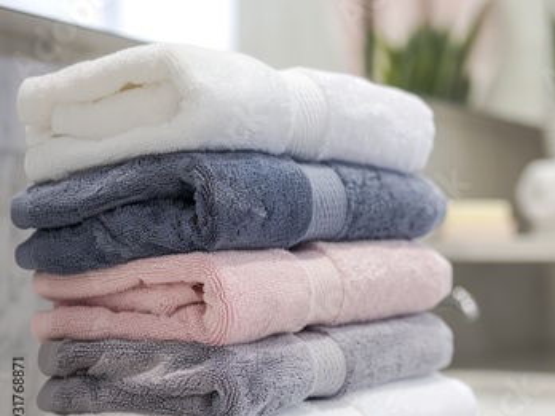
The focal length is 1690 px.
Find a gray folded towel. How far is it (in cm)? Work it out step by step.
Position in the image: (216, 209)
Opposite edges: (11, 219), (442, 196)
Size in pixels = sqrt((442 - 11)^2 + (219 - 196)^2) = 432 px
Physical size ≈ 33.1 cm
Depth = focal length * physical size / size in pixels = 1690 * 33.1 / 432 = 129.5 cm
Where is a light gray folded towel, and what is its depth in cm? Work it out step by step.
Position in the image: (240, 372)
Opposite edges: (39, 394), (450, 349)
Size in pixels = sqrt((450 - 39)^2 + (394 - 349)^2) = 413 px
Physical size ≈ 31.9 cm
Depth = focal length * physical size / size in pixels = 1690 * 31.9 / 413 = 130.5 cm
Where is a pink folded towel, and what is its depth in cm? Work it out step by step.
Position in the image: (243, 292)
Opposite edges: (35, 314), (450, 276)
Size in pixels = sqrt((450 - 35)^2 + (314 - 276)^2) = 417 px
Physical size ≈ 32.4 cm
Depth = focal length * physical size / size in pixels = 1690 * 32.4 / 417 = 131.3 cm
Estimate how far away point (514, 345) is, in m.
2.71
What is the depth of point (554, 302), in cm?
287.5
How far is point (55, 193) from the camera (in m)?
1.31
